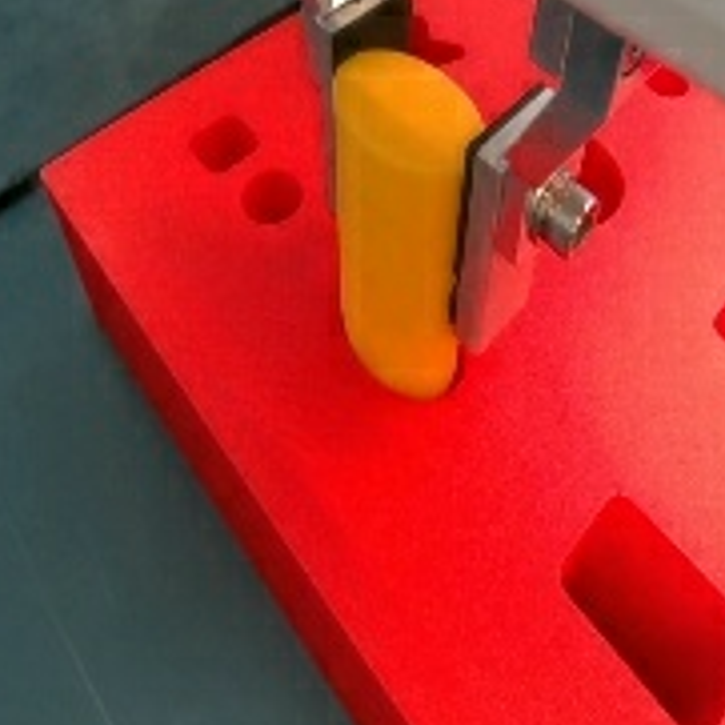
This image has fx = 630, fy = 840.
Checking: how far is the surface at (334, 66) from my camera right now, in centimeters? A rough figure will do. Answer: I'd estimate 13 centimeters.
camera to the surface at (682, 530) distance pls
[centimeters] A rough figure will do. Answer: It's roughly 13 centimeters from the lens.
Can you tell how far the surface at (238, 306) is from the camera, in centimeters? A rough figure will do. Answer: It's 16 centimeters away.
